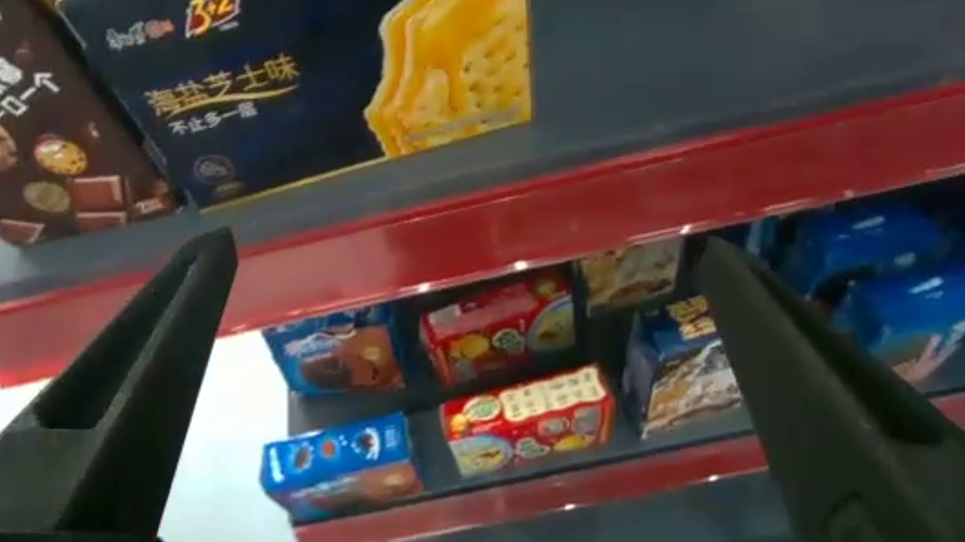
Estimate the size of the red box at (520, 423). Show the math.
True span ≈ 14.8 cm
Endpoints: (450, 441), (614, 400)
Span in pixels = √((614 - 450)² + (441 - 400)²) = 169 px
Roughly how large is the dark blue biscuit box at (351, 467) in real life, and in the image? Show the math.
True span ≈ 13.5 cm
Endpoints: (263, 488), (410, 454)
Span in pixels = √((410 - 263)² + (488 - 454)²) = 151 px
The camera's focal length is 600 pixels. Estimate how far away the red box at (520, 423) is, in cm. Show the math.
Distance = focal length × true span / span in pixels = 600 × 14.8 / 169 = 52.5 cm
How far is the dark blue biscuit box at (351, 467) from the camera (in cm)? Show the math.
Distance = focal length × true span / span in pixels = 600 × 13.5 / 151 = 53.6 cm
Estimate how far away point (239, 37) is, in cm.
20.9
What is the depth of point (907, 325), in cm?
46.8
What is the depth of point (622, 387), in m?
0.582
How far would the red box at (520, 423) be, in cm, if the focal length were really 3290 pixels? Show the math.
Distance = focal length × true span / span in pixels = 3290 × 14.8 / 169 = 288.1 cm
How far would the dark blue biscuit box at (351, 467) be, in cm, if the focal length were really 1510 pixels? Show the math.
Distance = focal length × true span / span in pixels = 1510 × 13.5 / 151 = 135.0 cm
